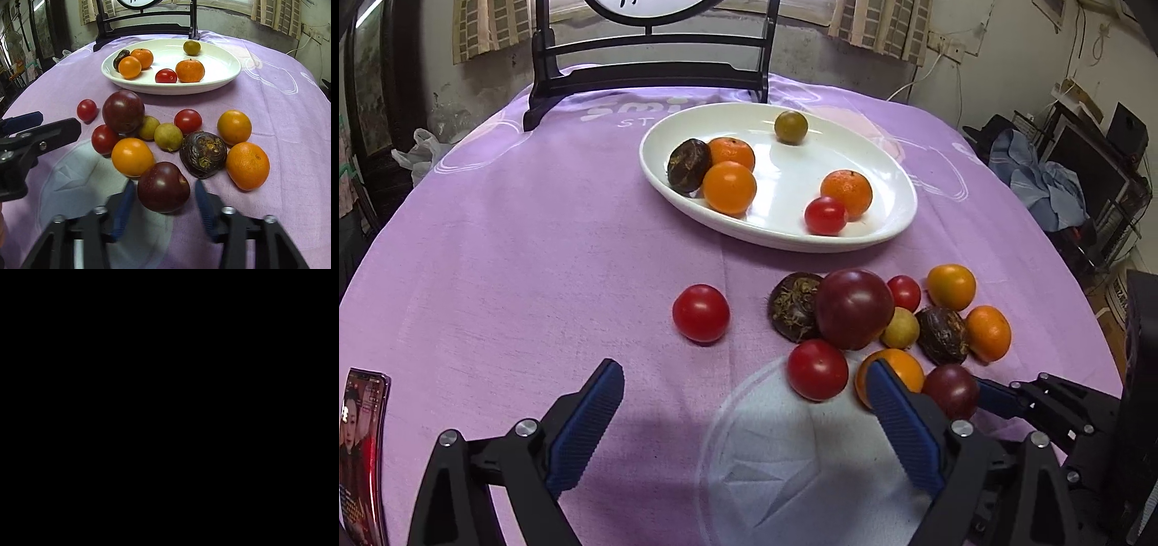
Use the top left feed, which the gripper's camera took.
Tell me the distance from the viewpoint to the white oval plate at [212, 83]. I need it in millimetres. Just the number.
Answer:
168
What is the distance between the camera and pixel [154, 34] in millimetres? Just the number.
Answer:
459
which is deeper the dark wrinkled fruit at [203, 154] or the purple tablecloth at [284, 125]
Answer:
purple tablecloth
Okay, the dark purple plum at [163, 187] versus the orange tomato at [132, 157]: which one's closer to the camera?
Answer:
dark purple plum
Depth comparison between pixel [147, 169] and pixel [165, 129]: which is farther?
Answer:
pixel [165, 129]
Between pixel [69, 86] and pixel [112, 132], which is nearer the lens?
Answer:
pixel [112, 132]
Pixel [104, 37] or pixel [242, 196]: which one is farther away from the camera?
Answer:
pixel [104, 37]
